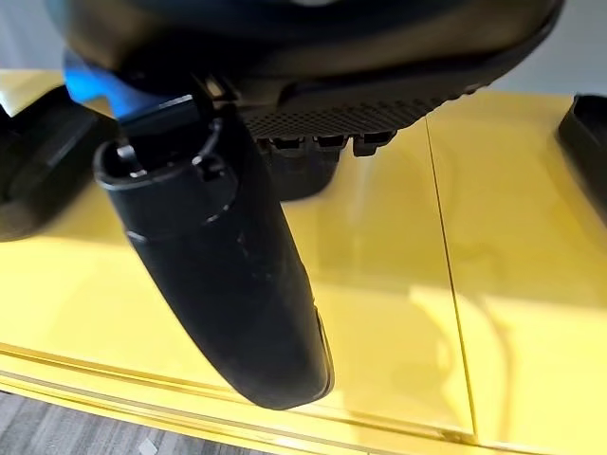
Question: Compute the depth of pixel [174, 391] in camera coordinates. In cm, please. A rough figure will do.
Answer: ~21 centimetres

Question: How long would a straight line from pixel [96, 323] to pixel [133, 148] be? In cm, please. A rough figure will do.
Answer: ~25 centimetres

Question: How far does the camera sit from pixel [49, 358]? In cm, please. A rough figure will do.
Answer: ~22 centimetres

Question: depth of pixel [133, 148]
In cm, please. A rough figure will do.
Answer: ~5 centimetres

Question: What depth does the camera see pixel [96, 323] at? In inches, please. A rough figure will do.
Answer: ~9 inches

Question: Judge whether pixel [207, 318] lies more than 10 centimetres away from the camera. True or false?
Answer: false

